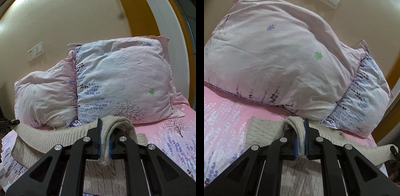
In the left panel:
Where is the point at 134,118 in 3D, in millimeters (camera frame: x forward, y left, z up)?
(301, -126, -72)

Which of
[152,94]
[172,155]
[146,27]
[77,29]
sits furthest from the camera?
[77,29]

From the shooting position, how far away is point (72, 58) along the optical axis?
1.332ft

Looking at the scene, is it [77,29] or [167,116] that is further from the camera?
[77,29]

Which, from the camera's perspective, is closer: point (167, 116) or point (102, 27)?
point (167, 116)

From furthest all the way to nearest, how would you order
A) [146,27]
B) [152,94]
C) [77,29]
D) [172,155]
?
[77,29]
[146,27]
[152,94]
[172,155]

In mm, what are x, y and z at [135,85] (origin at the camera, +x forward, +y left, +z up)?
(285, -123, 43)

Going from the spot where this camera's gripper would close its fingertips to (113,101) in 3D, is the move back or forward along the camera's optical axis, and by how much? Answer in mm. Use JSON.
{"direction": "forward", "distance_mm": 184}

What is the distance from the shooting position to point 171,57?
0.337 meters

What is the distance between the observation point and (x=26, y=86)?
1.322ft

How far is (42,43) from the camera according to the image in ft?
1.426

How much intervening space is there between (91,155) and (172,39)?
1.967 ft

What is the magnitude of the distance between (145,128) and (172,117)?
13.8 centimetres

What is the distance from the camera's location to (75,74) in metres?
0.411

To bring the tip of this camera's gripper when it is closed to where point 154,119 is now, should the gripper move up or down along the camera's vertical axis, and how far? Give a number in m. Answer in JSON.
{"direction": "down", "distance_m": 0.040}

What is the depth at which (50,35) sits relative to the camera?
413 millimetres

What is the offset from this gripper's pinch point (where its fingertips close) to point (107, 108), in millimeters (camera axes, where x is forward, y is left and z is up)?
(194, -21, -1)

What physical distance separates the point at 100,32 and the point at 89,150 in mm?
475

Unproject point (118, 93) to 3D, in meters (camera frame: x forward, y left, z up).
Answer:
(0.304, -0.069, 0.016)

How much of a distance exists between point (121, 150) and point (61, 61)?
0.435 m

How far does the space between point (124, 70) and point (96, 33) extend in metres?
0.261

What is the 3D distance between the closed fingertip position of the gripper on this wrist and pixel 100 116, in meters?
0.210

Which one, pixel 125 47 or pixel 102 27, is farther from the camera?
pixel 102 27

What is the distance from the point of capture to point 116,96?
0.307m

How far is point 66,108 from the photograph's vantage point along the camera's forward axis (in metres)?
0.398

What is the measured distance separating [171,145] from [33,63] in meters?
0.815

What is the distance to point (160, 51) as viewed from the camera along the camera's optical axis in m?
0.285
